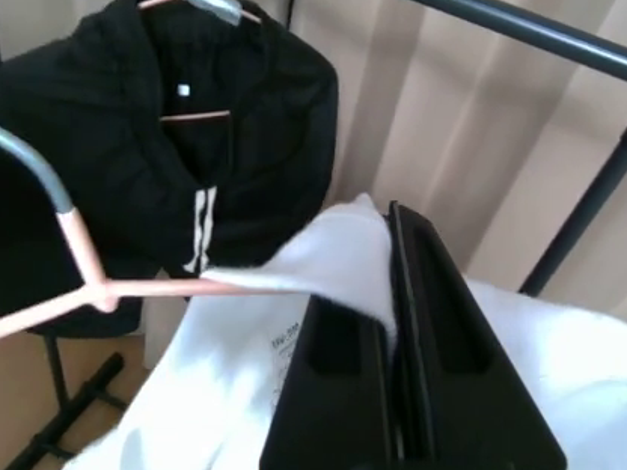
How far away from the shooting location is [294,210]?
0.71 meters

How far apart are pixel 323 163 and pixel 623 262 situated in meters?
0.49

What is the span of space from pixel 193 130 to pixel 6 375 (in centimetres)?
105.3

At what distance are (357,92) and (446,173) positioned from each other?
0.18m

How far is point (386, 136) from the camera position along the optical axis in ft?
2.42

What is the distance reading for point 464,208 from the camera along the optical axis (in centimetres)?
76.3

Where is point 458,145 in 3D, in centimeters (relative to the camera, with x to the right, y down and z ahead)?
(21.5, -13.3, 70.6)

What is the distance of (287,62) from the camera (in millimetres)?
578

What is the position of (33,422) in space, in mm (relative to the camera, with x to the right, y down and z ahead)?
(-670, 451, 1185)

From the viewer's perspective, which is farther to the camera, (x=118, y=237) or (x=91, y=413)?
(x=91, y=413)

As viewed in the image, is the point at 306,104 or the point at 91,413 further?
the point at 91,413

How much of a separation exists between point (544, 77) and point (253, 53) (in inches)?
14.60

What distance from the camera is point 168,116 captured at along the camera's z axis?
1.827ft

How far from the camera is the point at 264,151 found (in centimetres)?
62.7

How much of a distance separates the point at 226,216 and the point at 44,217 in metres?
0.21

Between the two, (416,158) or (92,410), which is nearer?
(416,158)

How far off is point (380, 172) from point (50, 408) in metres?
1.02

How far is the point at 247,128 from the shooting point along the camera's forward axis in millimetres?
595

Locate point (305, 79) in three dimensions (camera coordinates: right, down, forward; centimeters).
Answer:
(-1.0, -19.2, 59.8)

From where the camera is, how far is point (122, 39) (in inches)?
19.73

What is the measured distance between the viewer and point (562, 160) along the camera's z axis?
66.0cm
